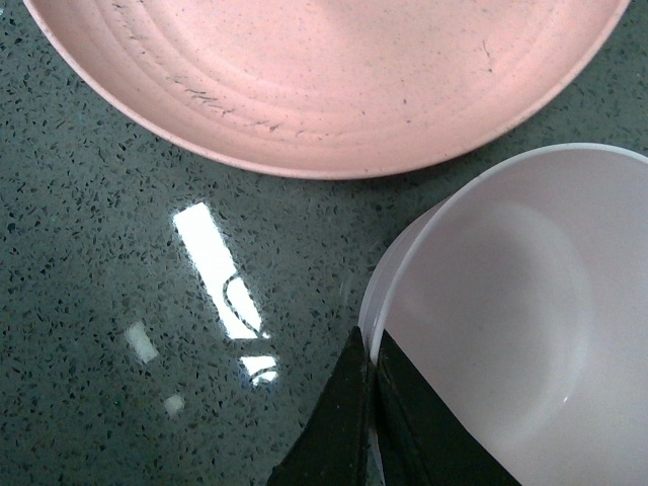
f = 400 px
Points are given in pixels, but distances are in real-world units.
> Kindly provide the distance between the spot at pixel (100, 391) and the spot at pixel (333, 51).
I'd say 6.2 inches.
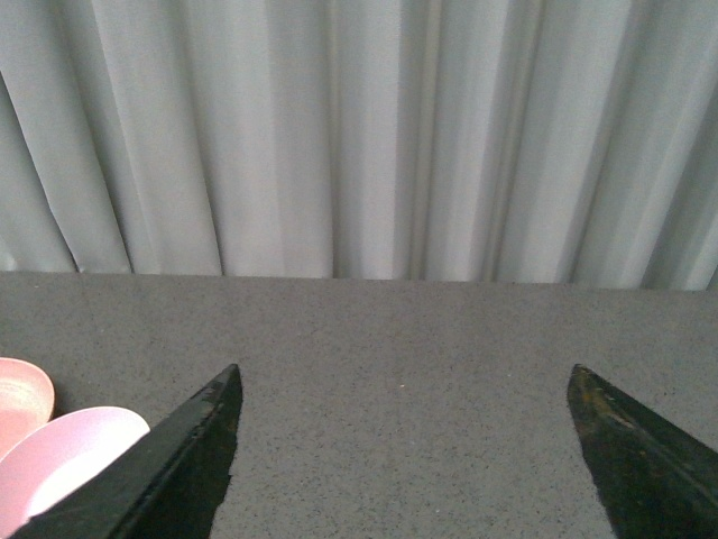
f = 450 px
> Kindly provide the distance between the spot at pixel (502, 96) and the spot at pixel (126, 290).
I'd say 23.5 inches.
